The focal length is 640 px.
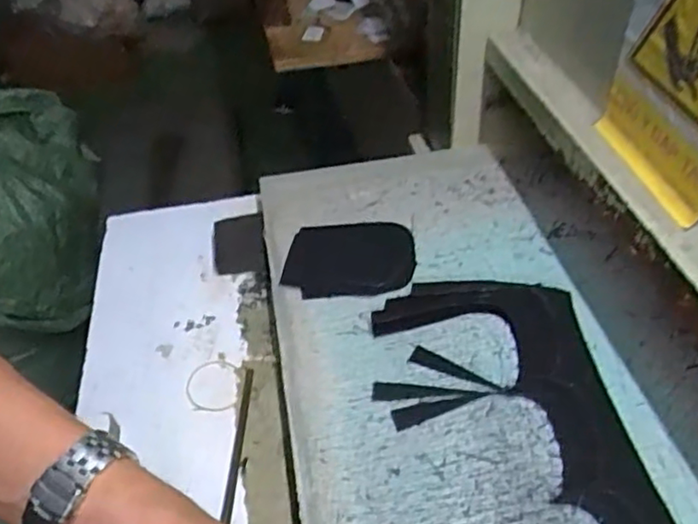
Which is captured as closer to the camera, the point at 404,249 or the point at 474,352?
the point at 474,352

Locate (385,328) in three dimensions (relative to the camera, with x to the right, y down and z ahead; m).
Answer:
(0.028, 0.051, 0.499)

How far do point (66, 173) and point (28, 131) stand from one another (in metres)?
0.125

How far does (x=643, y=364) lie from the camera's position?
1.521ft

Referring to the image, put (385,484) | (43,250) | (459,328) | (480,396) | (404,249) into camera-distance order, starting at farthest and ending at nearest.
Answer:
(43,250), (404,249), (459,328), (480,396), (385,484)

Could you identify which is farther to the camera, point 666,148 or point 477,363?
point 477,363

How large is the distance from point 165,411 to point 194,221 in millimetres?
228

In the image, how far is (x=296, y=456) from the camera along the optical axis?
1.386 ft

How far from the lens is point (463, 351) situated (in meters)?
0.480

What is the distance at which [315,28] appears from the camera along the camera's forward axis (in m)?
1.015

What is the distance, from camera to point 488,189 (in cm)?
62.3

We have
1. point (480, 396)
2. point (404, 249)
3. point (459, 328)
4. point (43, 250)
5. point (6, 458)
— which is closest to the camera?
point (6, 458)

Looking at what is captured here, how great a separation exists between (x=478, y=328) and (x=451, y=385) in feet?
0.194

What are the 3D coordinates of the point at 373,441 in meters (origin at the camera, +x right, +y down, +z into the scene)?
(0.016, 0.120, 0.430)

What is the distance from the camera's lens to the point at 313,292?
0.542 meters

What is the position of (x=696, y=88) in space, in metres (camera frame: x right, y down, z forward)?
(0.203, -0.101, 0.375)

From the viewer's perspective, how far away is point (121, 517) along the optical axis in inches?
10.81

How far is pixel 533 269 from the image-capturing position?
54.1cm

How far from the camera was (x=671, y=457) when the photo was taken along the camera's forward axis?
40.5cm

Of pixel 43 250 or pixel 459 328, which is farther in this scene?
pixel 43 250

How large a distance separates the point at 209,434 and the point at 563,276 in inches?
12.22

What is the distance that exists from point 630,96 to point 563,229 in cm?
15.4

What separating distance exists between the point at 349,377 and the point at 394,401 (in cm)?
4.0
